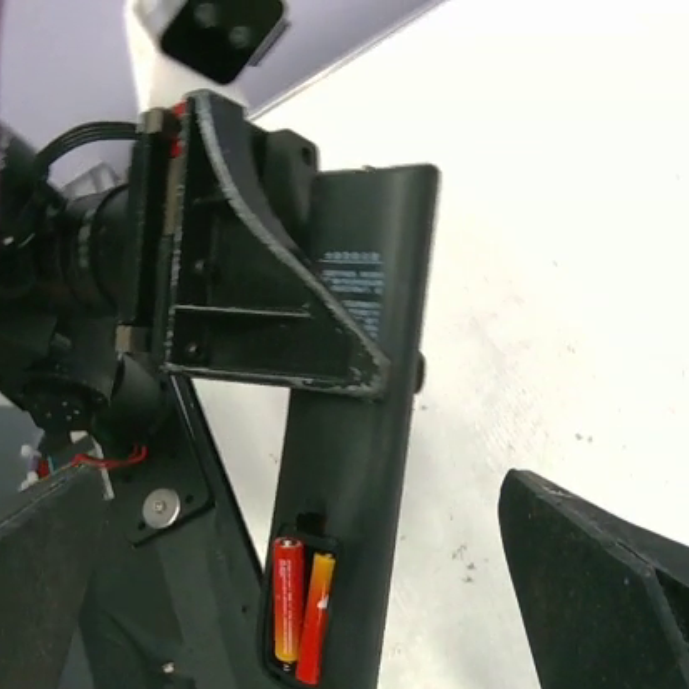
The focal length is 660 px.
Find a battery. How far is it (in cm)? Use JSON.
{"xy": [287, 551], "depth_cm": 22.0}
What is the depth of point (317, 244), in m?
0.227
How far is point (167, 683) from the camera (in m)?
0.417
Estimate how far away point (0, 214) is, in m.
0.264
